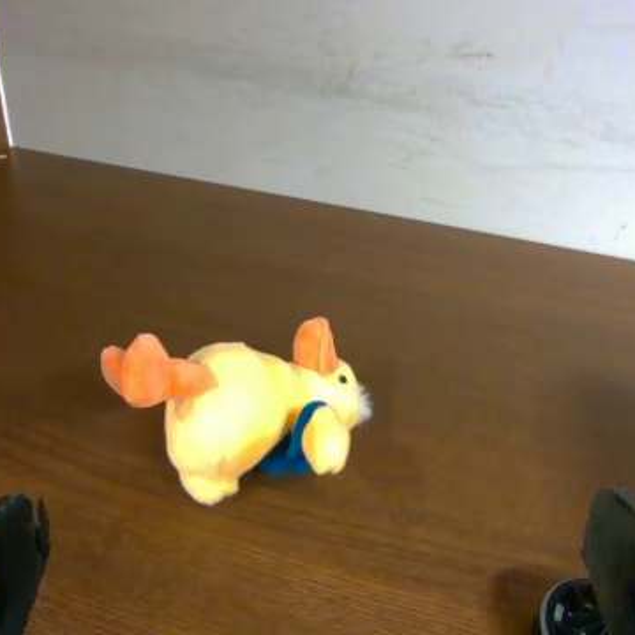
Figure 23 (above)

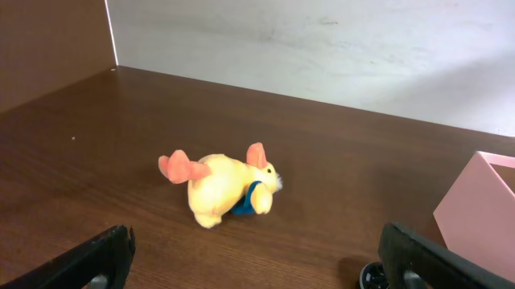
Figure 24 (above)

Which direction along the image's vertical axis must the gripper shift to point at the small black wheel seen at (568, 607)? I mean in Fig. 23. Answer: Down
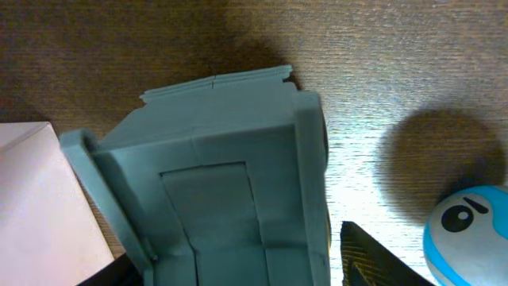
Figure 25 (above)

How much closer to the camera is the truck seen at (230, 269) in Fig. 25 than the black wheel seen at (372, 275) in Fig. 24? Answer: 0.164 m
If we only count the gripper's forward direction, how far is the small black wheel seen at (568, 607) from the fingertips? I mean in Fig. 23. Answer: 0.091 m
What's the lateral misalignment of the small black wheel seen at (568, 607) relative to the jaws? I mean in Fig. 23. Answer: 0.105 m to the right
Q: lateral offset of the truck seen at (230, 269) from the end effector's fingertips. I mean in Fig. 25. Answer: 0.006 m to the left
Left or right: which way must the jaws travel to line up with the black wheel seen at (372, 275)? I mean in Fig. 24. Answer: Right
